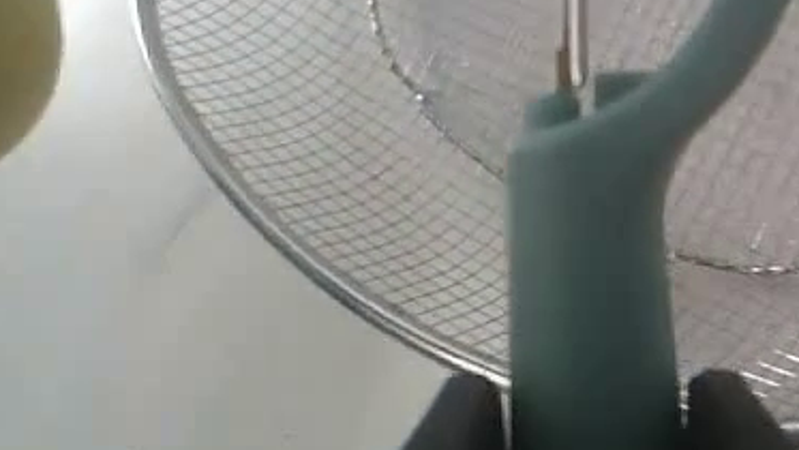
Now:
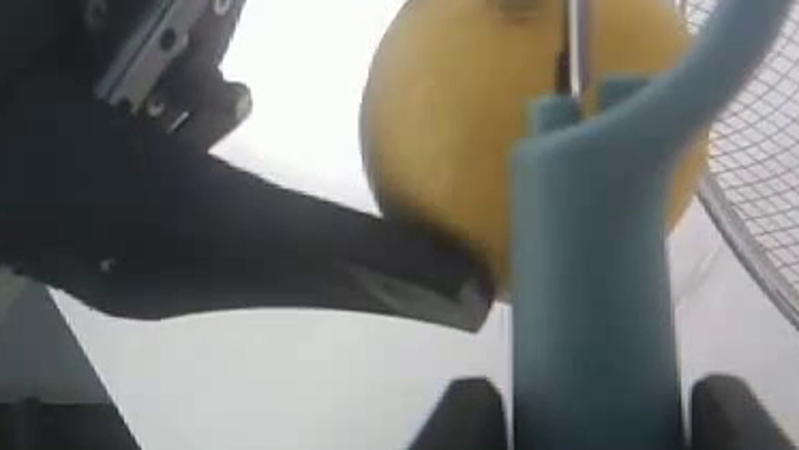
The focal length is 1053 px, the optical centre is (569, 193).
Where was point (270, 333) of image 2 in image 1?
out of view
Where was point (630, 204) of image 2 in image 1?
moved
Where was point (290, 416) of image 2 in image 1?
out of view
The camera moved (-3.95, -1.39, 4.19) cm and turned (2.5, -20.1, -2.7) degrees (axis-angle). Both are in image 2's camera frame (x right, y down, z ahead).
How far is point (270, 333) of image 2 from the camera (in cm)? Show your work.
In image 1: out of view, so can't triangulate
Estimated depth: about 55.3 cm
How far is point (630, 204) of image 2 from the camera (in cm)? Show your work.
In image 1: it moved, so can't triangulate
Estimated depth: about 10.5 cm
